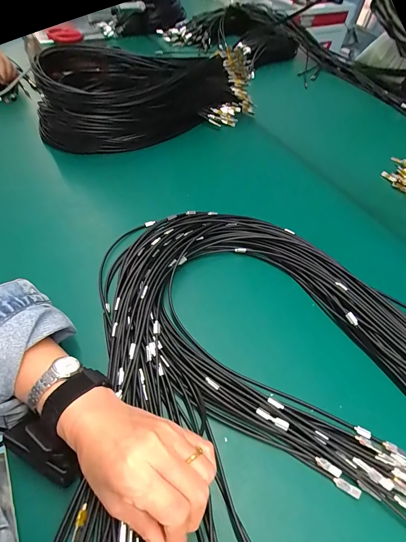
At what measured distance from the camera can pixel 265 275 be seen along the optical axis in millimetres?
436

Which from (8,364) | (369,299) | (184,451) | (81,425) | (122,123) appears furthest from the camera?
(122,123)

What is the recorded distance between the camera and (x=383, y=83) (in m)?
0.934

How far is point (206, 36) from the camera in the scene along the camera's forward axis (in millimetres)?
1048

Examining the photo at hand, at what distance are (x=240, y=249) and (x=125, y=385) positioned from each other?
0.827 feet

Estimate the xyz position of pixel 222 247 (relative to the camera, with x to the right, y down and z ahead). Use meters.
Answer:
(0.029, -0.036, 0.445)

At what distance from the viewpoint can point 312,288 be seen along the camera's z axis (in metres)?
0.418

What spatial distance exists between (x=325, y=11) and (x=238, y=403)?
2.242 meters

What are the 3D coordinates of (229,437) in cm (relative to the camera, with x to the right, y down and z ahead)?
(2.8, 17.4, 30.1)

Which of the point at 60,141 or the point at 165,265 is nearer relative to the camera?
the point at 165,265

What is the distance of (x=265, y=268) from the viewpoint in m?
0.439

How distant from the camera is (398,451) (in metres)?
0.298

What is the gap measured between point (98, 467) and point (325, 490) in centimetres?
21.7

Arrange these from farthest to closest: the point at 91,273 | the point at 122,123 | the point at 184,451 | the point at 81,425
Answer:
1. the point at 91,273
2. the point at 122,123
3. the point at 81,425
4. the point at 184,451

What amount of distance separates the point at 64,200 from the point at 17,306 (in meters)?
0.607

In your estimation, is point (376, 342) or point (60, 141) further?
point (60, 141)

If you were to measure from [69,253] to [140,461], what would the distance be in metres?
0.984

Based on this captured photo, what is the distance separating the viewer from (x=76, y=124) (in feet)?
1.863

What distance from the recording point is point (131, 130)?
62.1 cm

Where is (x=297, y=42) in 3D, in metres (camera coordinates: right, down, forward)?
(0.343, -0.827, 1.046)

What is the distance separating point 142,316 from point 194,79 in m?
0.557

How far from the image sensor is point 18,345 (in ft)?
0.866
